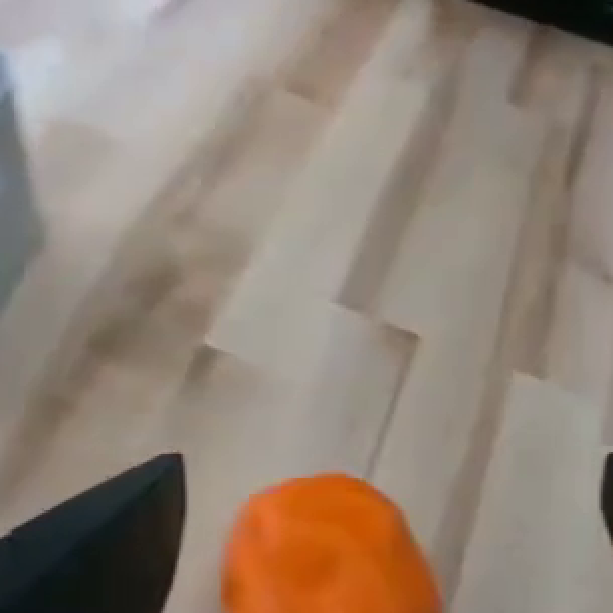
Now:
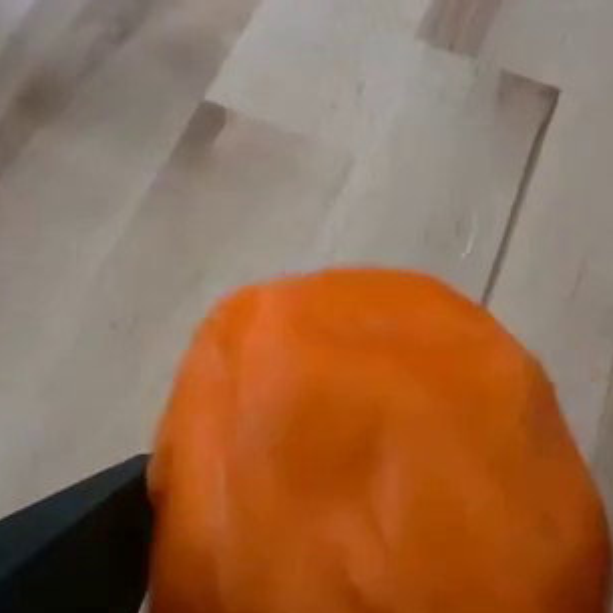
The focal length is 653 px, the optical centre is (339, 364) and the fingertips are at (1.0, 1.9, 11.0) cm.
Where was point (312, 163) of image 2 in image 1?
[269, 385]
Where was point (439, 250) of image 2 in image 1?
[342, 440]
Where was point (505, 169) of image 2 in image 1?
[385, 387]
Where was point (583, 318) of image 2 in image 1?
[429, 480]
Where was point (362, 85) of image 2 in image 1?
[300, 334]
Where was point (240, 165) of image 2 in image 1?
[225, 386]
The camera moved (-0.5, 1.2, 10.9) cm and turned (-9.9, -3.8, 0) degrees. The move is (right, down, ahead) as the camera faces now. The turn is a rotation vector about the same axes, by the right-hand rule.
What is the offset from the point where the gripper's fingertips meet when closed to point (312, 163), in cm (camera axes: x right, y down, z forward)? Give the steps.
Match in image 1: (269, 385)
Lens distortion: small
Without the rotation = (269, 385) rotated by (9.9, 3.8, 0) degrees = (312, 272)
Parallax in y = 272 - 163 = 109 px
Pixels from centre = 272 - 364 = -92 px
Depth = (focal length · move down - pixels from centre · move ahead) / parallax = (653 · 1.2 - (-92) · 10.9) / 109 = (783.6 - (-1002.8)) / 109 = 1786.4 / 109 = 16.4 cm
Right of the camera = (x - centre x) · depth / focal length = (312 - 339) · 16.4 / 653 = -0.7 cm
Down from the camera = (y - centre y) · depth / focal length = (163 - 364) · 16.4 / 653 = -5.0 cm
From the fingertips = (right, down, depth) - fingertips = (-0.7, -5.0, 16.4) - (1.0, 1.9, 11.0) = (-1.7, -6.9, 5.4) cm
Between the fingers? no
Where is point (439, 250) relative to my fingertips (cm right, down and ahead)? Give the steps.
Match in image 1: (342, 440)
Lens distortion: small
Without the rotation = (342, 440) rotated by (9.9, 3.8, 0) degrees = (385, 327)
Parallax in y = 327 - 250 = 77 px
Pixels from centre = 327 - 364 = -37 px
Depth = (focal length · move down - pixels from centre · move ahead) / parallax = (653 · 1.2 - (-37) · 10.9) / 77 = (783.6 - (-403.3)) / 77 = 1186.9 / 77 = 15.4 cm
Right of the camera = (x - centre x) · depth / focal length = (439 - 339) · 15.4 / 653 = 2.4 cm
Down from the camera = (y - centre y) · depth / focal length = (250 - 364) · 15.4 / 653 = -2.7 cm
From the fingertips = (right, down, depth) - fingertips = (2.4, -2.7, 15.4) - (1.0, 1.9, 11.0) = (1.4, -4.6, 4.4) cm
Between the fingers? no
